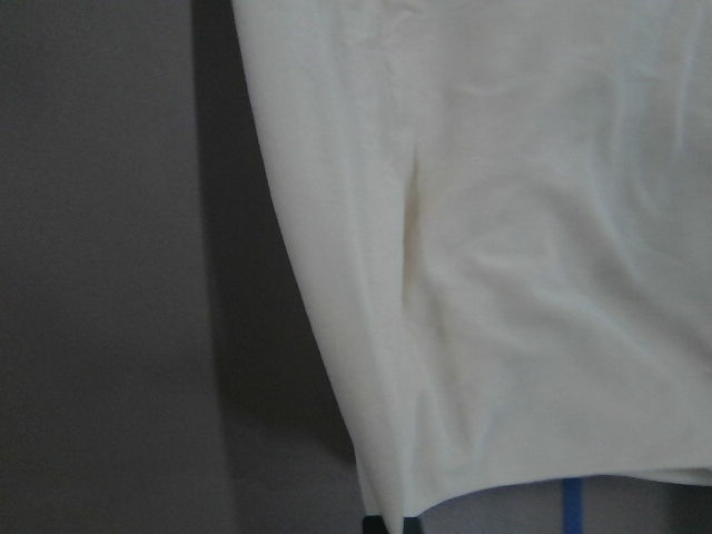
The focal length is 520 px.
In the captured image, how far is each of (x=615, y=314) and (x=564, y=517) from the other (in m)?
0.10

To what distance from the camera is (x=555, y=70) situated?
0.25 meters

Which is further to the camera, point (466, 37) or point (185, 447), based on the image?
point (466, 37)

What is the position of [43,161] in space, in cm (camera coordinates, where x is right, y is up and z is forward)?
(-12.2, 4.2, 20.2)

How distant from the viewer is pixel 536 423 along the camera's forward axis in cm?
24.4

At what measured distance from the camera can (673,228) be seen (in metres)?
0.27

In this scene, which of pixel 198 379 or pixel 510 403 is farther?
pixel 510 403

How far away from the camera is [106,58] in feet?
0.69

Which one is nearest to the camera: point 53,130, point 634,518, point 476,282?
point 53,130

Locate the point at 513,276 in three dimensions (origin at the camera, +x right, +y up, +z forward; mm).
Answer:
(73, -3, 239)

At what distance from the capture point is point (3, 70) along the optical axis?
19.9 centimetres

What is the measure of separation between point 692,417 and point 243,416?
0.22 m

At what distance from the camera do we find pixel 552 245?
0.812 feet

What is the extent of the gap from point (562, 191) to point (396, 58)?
0.10 metres

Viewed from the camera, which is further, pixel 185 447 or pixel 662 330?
pixel 662 330

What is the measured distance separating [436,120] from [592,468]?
0.597 feet

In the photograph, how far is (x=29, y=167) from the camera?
20.0cm

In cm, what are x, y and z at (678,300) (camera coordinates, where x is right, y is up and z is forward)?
(16.5, -1.6, 26.5)

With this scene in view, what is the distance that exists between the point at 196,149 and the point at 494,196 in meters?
0.13

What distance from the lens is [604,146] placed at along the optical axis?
0.843 feet

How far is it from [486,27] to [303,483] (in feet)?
0.73

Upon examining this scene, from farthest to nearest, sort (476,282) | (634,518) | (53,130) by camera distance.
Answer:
(634,518) → (476,282) → (53,130)

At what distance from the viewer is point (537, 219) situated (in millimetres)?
245
